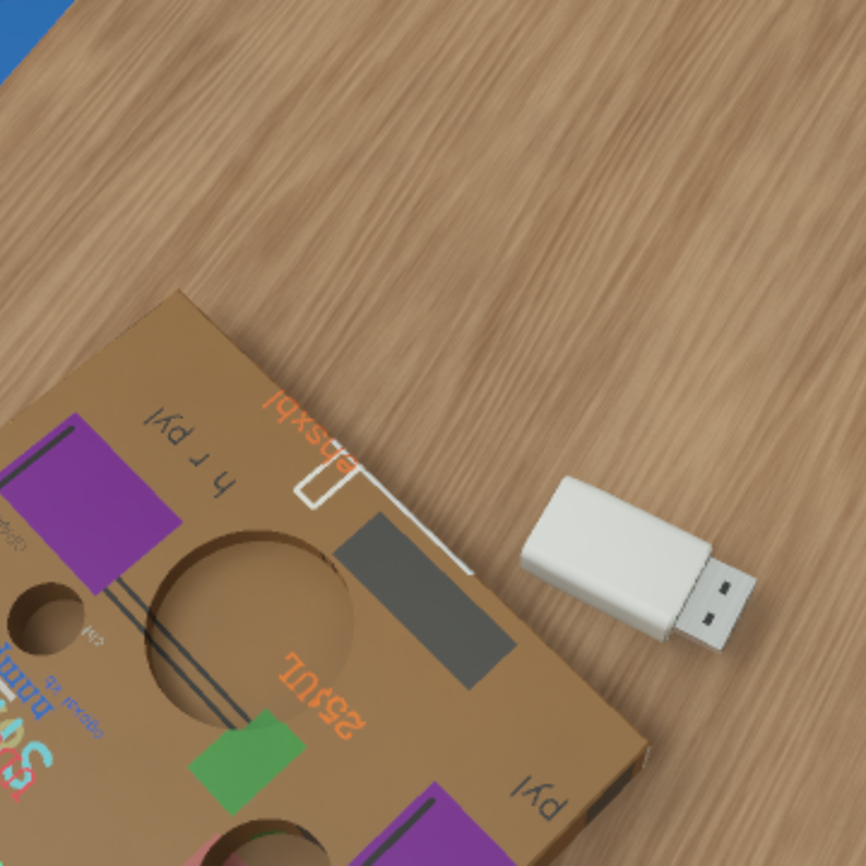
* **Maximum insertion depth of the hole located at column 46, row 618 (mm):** 8
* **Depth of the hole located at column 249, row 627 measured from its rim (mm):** 5
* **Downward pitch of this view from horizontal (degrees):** 64
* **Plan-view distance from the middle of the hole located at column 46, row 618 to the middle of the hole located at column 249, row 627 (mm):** 33
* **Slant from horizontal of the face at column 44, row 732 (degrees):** 0
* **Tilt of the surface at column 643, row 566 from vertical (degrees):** 90
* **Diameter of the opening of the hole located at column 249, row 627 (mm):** 33
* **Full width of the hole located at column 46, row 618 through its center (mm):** 12
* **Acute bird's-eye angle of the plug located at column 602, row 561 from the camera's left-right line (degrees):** 30
